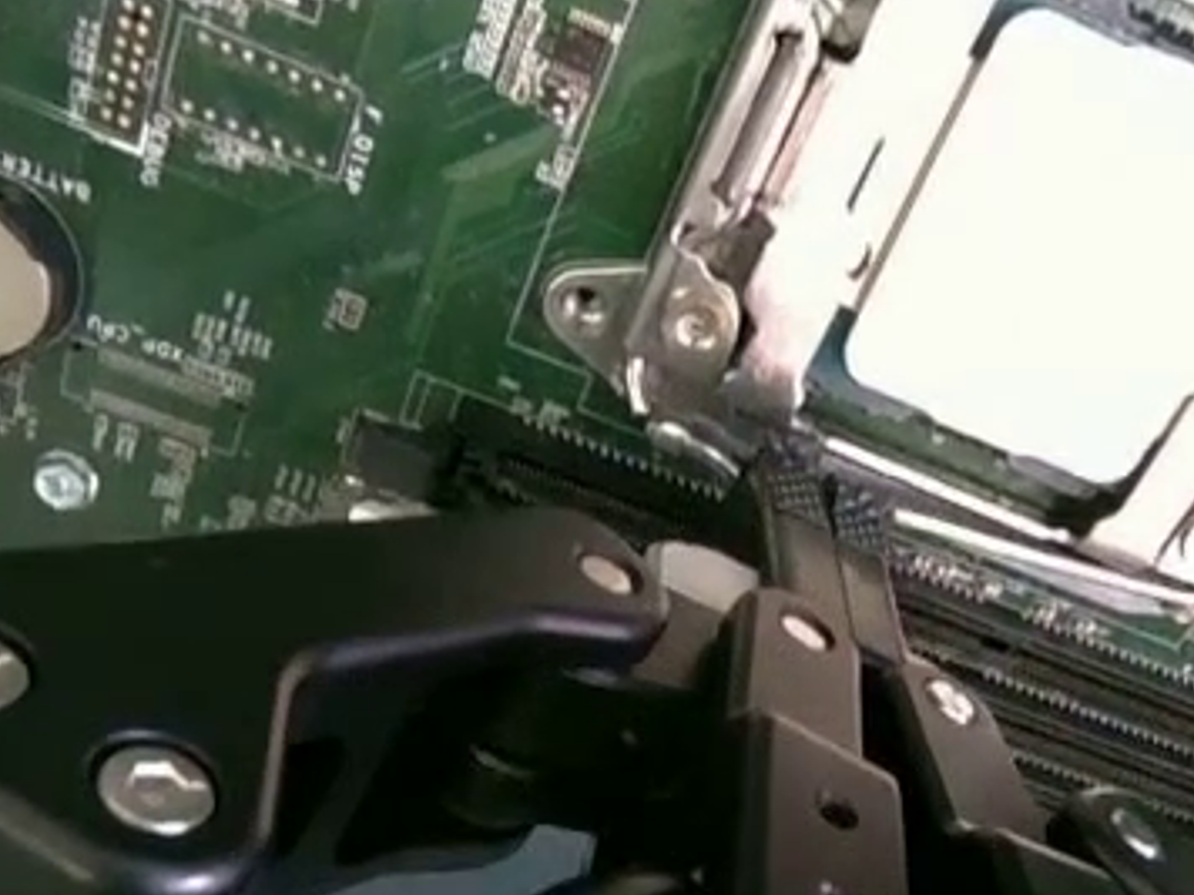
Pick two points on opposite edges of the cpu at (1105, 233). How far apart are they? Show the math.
Actual span ≈ 4.4 cm
Edge pixels: (997, 445), (1193, 64)
Span in the image = √((1193 − 997)² + (445 − 64)²) = 428 px
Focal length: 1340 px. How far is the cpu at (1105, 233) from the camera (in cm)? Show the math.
Depth = focal length × actual span ÷ span in the image = 1340 × 4.4 ÷ 428 = 13.8 cm
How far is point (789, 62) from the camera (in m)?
0.14
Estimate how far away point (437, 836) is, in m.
0.10
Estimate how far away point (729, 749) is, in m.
0.10
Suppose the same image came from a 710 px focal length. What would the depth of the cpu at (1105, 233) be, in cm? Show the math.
Depth = focal length × actual span ÷ span in the image = 710 × 4.4 ÷ 428 = 7.3 cm
